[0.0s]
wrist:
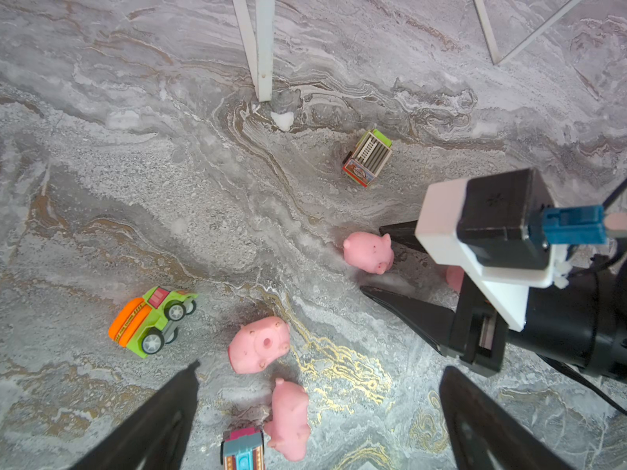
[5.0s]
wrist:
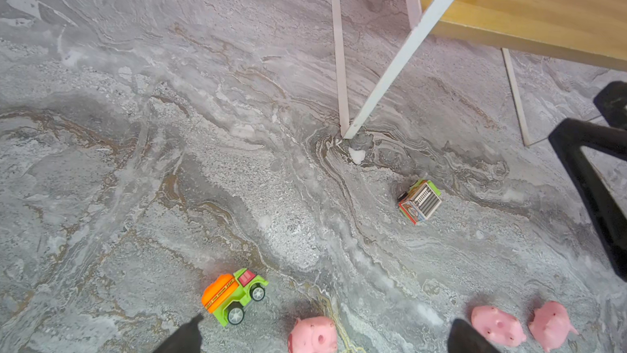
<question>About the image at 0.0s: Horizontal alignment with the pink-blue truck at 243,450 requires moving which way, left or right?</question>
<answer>left</answer>
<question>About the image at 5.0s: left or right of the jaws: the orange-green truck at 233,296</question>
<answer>left</answer>
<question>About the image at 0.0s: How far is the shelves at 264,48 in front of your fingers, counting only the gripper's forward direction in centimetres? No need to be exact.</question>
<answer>around 15 centimetres</answer>
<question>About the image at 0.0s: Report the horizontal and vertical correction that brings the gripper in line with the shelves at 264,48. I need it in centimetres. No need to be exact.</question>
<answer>4 centimetres left, then 11 centimetres up</answer>
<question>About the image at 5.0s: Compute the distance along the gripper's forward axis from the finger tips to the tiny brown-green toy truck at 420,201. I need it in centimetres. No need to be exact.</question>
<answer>around 18 centimetres</answer>
